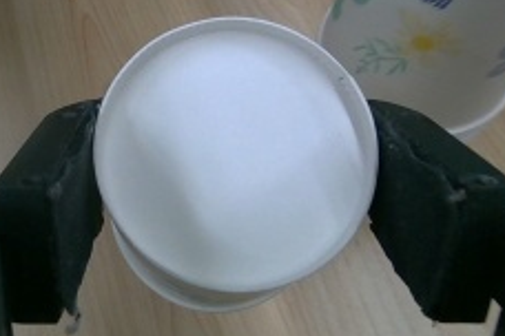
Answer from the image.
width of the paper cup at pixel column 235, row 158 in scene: 2.0 in
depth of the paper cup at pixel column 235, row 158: 3.5 in
